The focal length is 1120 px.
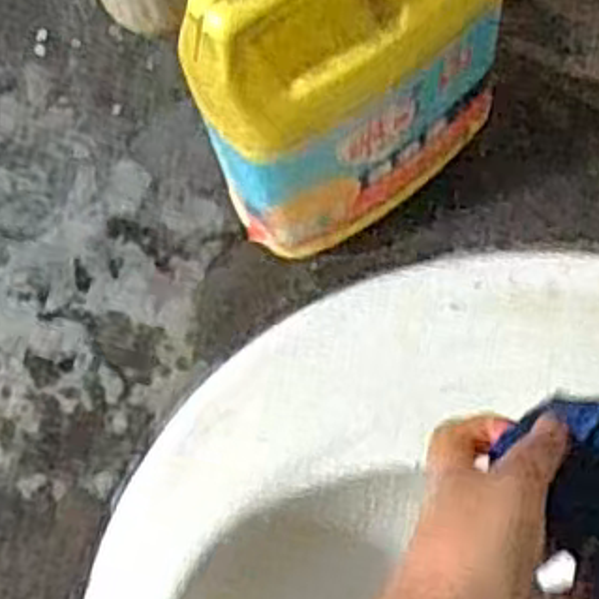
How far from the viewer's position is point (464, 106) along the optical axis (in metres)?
0.54

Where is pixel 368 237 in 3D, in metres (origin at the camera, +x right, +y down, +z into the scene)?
(0.037, -0.033, 0.593)

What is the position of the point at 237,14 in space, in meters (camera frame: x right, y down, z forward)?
(-0.021, -0.099, 0.386)

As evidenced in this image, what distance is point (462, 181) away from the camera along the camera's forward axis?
59.7cm

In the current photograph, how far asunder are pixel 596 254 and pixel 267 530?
21.8 centimetres

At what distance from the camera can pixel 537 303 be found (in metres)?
0.56

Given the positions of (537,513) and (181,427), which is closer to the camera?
(537,513)

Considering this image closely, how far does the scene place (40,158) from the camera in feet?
2.05

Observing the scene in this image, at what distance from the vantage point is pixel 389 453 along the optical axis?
0.56 metres

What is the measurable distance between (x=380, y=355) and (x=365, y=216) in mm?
71

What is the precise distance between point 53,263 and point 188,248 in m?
0.07

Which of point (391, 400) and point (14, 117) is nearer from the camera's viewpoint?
point (391, 400)

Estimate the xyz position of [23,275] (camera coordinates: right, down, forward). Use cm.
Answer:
(-14.5, -1.3, 60.5)

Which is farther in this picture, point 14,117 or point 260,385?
point 14,117

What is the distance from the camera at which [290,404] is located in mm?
560

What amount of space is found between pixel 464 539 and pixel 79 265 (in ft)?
0.94

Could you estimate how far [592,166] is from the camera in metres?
0.60

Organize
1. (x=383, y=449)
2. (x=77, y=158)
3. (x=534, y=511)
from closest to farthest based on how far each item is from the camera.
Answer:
(x=534, y=511), (x=383, y=449), (x=77, y=158)

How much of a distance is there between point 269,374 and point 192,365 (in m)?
0.05

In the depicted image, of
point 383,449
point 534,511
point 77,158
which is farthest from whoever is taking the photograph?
point 77,158

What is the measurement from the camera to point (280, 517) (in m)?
0.55

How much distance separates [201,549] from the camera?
1.793 ft

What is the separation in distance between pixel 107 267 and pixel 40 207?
52mm
